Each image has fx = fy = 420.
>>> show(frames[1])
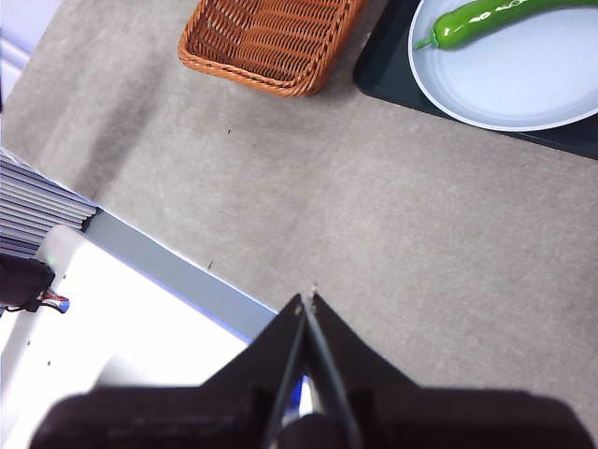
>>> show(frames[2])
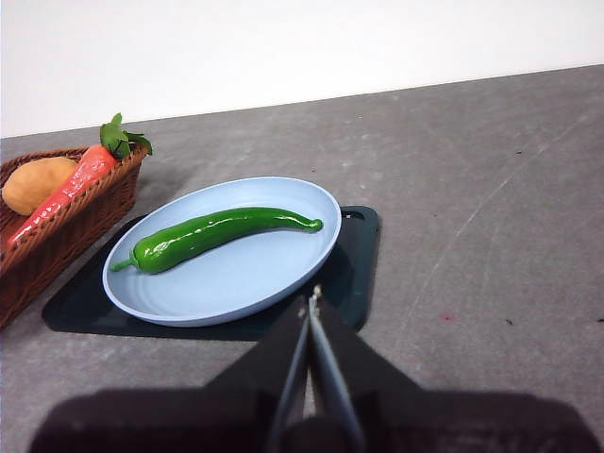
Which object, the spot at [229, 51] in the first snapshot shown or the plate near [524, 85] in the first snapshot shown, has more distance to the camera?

the spot at [229, 51] in the first snapshot shown

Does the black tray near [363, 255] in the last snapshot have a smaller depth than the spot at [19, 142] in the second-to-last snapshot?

yes

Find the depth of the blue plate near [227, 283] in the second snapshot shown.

34.0cm

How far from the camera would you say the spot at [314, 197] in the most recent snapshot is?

38.8cm

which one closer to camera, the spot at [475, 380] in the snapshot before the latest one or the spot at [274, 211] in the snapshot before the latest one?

the spot at [475, 380] in the snapshot before the latest one

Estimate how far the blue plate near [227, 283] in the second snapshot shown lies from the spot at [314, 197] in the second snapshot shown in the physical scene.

11.2cm

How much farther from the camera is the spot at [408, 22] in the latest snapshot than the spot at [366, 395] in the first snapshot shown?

59.8cm

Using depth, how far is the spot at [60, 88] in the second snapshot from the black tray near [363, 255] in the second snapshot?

75.3cm

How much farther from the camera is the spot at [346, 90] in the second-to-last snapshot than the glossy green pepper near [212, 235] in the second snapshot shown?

6.2cm

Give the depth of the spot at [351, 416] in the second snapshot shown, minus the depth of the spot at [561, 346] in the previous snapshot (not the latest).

-22.5cm

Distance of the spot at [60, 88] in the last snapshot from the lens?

81.1cm

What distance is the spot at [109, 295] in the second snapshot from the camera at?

31.4cm

